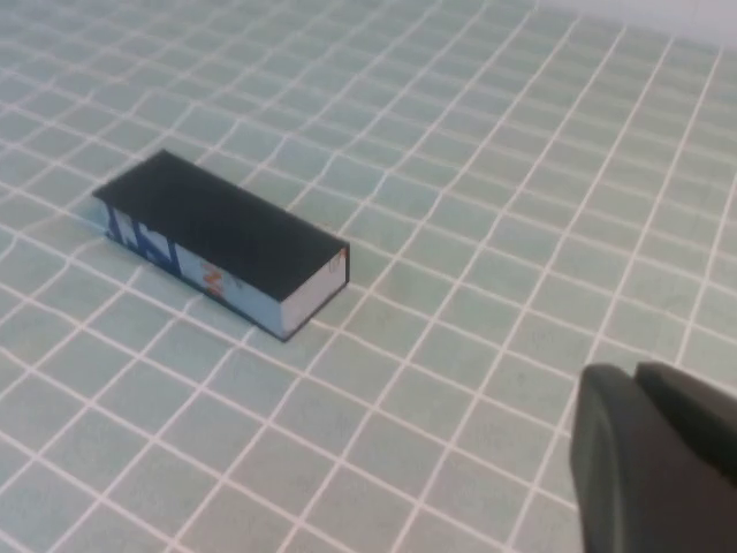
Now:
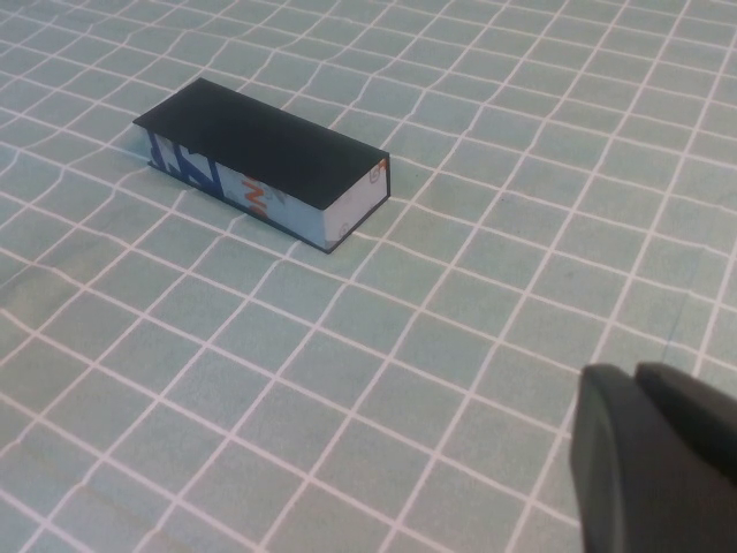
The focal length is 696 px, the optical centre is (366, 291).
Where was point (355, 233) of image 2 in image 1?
[312, 321]
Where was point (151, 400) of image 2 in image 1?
[93, 500]
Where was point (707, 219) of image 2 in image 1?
[653, 324]
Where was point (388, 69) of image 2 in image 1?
[352, 147]
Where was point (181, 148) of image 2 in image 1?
[140, 224]
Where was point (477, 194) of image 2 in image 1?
[434, 285]
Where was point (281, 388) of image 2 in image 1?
[228, 491]
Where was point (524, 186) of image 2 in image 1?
[479, 279]
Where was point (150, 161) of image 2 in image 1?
[106, 232]
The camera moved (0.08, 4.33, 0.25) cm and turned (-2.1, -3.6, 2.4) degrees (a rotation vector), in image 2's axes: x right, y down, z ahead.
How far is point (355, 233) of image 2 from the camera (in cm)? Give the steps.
Match in image 1: (312, 321)
Lens distortion: small
Without the rotation = (312, 321) rotated by (2.1, 3.6, -2.4) degrees = (357, 297)
Parallax in y = 297 − 233 = 64 px
Pixels from centre = 297 − 291 = 6 px
Depth = (focal length × move down − pixels from centre × move ahead) / parallax = (696 × 4.33 − 6 × 0.25) / 64 = (3013.68 − 1.5) / 64 = 3012.18 / 64 = 47.1 cm
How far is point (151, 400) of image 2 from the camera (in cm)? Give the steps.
Match in image 1: (93, 500)
Lens distortion: small
Without the rotation = (93, 500) rotated by (2.1, 3.6, -2.4) degrees = (153, 478)
Parallax in y = 478 − 400 = 78 px
Pixels from centre = 478 − 291 = 187 px
Depth = (focal length × move down − pixels from centre × move ahead) / parallax = (696 × 4.33 − 187 × 0.25) / 78 = (3013.68 − 46.75) / 78 = 2966.93 / 78 = 38.0 cm
